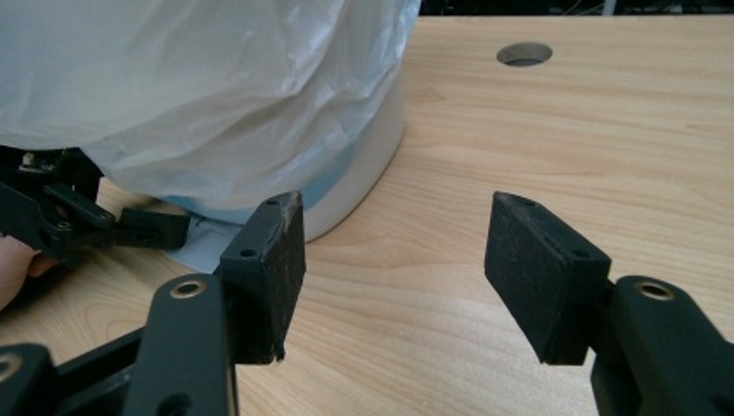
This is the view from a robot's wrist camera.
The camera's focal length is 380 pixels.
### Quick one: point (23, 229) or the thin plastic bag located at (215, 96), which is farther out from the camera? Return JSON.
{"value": "point (23, 229)"}

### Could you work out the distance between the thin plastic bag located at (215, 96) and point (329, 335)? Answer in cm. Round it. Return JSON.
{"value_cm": 13}

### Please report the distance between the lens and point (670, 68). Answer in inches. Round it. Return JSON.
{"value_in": 12}

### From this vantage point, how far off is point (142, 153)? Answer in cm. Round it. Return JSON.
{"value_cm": 17}

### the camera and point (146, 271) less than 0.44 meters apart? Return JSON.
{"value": true}

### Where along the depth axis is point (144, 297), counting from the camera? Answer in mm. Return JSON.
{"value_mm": 248}

